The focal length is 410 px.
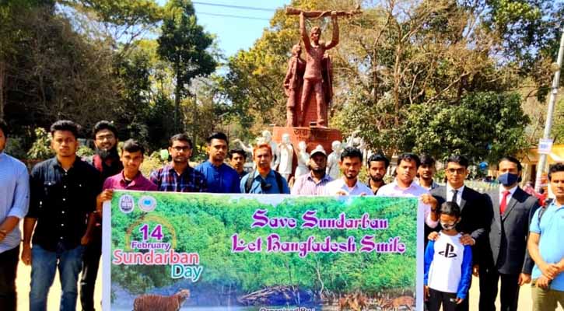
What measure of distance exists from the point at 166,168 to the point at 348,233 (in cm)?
159

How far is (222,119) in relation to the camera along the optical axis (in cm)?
3045

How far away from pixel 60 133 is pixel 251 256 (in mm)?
1664

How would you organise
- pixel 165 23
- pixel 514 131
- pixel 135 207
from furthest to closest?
pixel 165 23, pixel 514 131, pixel 135 207

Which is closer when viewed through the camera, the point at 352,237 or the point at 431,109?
the point at 352,237

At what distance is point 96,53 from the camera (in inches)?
812

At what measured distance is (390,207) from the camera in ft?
9.28

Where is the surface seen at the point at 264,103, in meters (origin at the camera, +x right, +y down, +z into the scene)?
(-1.15, -3.32, 26.05)

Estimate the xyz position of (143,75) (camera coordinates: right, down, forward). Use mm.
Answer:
(-8581, -4941, 25141)

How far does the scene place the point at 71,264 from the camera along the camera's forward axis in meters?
2.99

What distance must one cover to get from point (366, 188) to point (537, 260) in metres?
1.32

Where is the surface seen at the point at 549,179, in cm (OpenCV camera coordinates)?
(194, 17, 294)

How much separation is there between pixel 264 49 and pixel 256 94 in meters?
3.06

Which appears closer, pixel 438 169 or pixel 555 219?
pixel 555 219

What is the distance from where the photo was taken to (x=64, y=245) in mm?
2953

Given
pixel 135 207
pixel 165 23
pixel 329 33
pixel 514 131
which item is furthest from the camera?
pixel 165 23

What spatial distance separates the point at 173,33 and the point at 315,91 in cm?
1867

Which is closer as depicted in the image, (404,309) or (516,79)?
(404,309)

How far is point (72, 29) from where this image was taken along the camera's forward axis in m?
19.9

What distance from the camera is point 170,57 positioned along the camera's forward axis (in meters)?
26.6

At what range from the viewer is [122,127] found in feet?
77.8

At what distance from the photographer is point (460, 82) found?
54.0 feet

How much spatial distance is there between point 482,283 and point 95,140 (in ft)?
12.4
